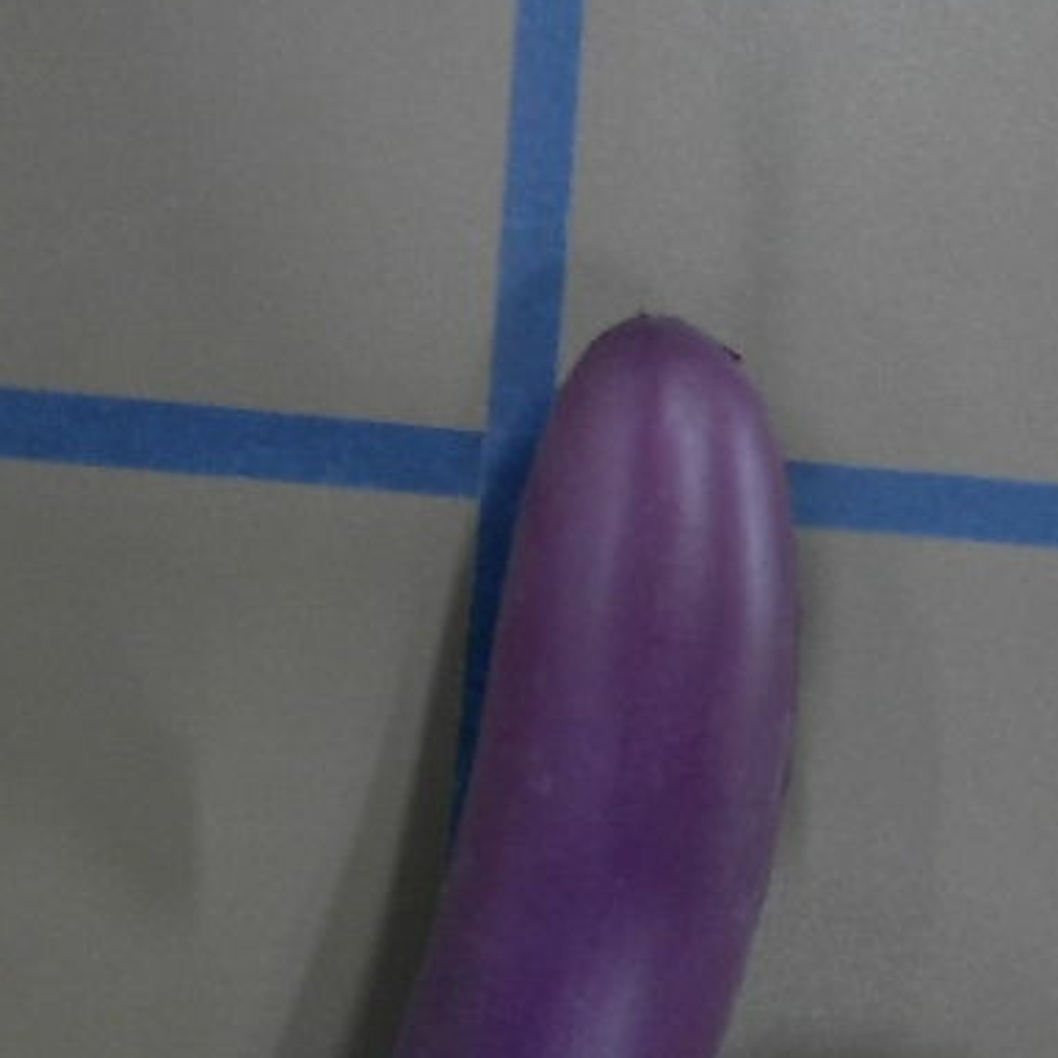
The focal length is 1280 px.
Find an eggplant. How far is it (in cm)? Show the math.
Pixel: (606, 877)
Endpoints: (485, 706), (786, 780)
Apparent size = √((786 − 485)² + (780 − 706)²) = 310 px
Real size ≈ 4.1 cm
Depth = focal length × real size / apparent size = 1280 × 4.1 / 310 = 16.9 cm
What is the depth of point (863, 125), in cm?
19.6
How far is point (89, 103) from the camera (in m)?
0.18
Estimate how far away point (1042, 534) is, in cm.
20.0
